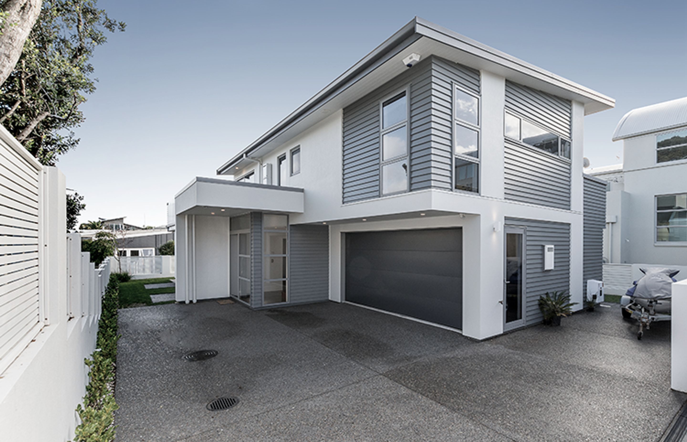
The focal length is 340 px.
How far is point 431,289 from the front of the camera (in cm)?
785

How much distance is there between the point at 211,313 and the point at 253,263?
1713mm

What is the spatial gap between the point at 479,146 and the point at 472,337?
381cm

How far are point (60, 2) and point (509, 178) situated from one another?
10.6m

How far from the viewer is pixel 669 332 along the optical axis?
707cm

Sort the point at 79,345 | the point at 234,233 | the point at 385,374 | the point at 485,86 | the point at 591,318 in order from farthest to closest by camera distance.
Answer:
the point at 234,233 > the point at 591,318 > the point at 485,86 > the point at 385,374 > the point at 79,345

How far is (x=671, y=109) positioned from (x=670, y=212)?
4067 mm

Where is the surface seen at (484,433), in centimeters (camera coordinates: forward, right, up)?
(344, 144, -218)

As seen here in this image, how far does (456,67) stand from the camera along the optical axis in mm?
6402

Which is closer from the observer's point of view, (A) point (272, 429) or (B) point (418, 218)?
(A) point (272, 429)

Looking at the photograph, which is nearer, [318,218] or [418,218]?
[418,218]

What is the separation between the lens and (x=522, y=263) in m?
7.49

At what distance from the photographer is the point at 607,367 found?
17.1 feet

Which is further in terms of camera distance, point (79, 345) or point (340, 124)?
point (340, 124)

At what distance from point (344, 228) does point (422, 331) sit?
13.6 feet

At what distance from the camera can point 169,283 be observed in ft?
49.7

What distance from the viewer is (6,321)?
1.65 meters

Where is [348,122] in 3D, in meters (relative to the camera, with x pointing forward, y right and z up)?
(8.25, 0.13, 2.43)

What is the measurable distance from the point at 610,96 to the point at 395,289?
763cm

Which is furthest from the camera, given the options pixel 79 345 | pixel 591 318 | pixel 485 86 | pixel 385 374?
pixel 591 318

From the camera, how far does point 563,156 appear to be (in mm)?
8688

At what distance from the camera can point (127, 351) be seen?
596cm

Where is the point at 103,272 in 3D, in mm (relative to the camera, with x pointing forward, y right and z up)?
(7270, -5184, -1112)
